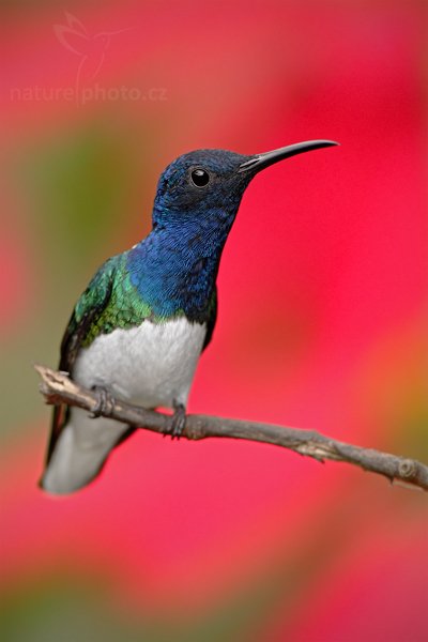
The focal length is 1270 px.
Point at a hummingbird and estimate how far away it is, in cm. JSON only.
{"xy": [150, 310], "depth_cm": 25.4}
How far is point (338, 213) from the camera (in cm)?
31.3
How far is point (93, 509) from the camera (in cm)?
32.7
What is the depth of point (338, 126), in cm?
31.4
